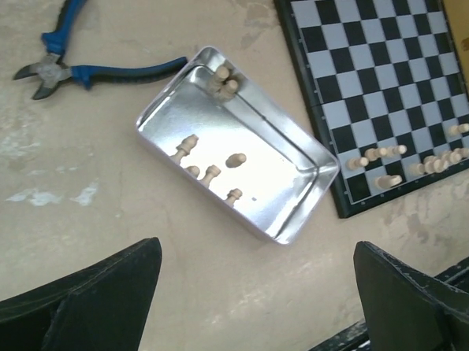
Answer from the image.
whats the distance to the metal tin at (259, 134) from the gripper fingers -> 26.2 centimeters
